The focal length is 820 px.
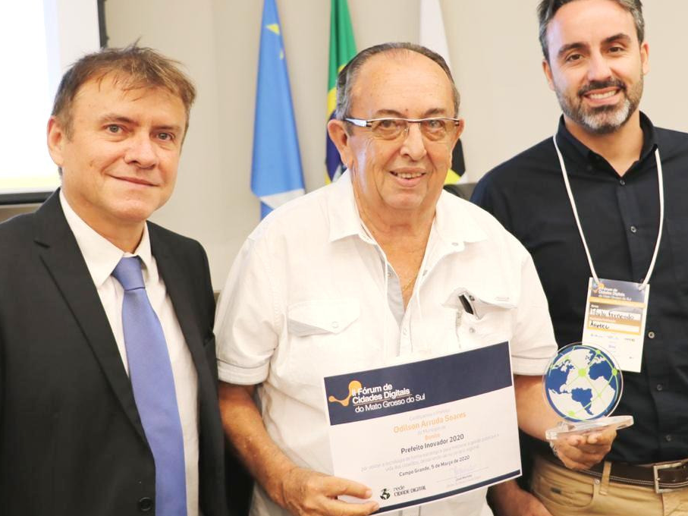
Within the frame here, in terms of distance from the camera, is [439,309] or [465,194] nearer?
[439,309]

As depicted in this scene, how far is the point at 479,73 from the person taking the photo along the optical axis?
14.5ft

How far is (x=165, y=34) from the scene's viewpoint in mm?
3921

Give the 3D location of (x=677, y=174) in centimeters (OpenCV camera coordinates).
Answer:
(79, -20, 192)

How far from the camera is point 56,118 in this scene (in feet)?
4.64

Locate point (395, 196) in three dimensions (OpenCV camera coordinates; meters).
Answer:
(0.10, -0.12, 1.54)

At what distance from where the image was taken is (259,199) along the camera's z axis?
13.8 feet

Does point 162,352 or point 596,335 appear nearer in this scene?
point 162,352

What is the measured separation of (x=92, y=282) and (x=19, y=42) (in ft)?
8.04

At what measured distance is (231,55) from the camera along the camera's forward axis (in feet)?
13.7

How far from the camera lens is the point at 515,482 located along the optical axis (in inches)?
76.6

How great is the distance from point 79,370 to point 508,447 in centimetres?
76

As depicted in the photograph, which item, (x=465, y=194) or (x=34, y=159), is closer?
(x=465, y=194)

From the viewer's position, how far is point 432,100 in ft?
5.07

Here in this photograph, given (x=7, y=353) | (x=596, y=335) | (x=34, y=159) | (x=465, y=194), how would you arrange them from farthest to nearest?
(x=34, y=159)
(x=465, y=194)
(x=596, y=335)
(x=7, y=353)

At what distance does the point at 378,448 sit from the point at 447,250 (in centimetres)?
42

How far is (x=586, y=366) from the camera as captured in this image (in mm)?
1556

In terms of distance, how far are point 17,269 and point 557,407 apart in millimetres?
986

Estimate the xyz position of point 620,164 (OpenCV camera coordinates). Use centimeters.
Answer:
(66, -22, 193)

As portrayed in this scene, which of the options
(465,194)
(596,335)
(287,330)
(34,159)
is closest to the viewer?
(287,330)

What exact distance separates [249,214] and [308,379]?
283cm

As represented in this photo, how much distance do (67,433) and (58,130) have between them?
1.66 ft

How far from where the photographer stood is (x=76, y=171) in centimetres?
138
